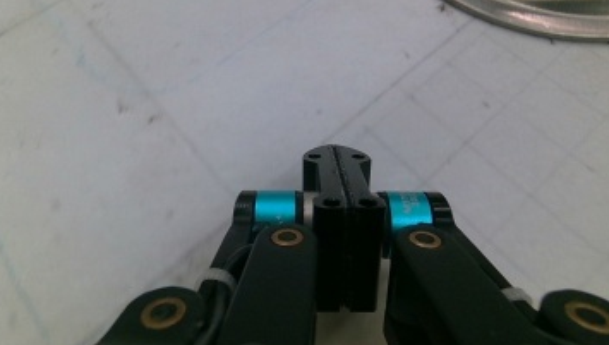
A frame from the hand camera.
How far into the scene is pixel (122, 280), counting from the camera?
around 4.2in
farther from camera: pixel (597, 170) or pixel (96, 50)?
pixel (96, 50)
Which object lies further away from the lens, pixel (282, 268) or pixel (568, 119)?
pixel (568, 119)
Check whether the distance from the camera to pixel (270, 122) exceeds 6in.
no
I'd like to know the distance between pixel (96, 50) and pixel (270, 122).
around 3.0in
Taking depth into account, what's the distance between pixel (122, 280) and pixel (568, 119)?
around 5.7in
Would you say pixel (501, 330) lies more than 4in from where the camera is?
no
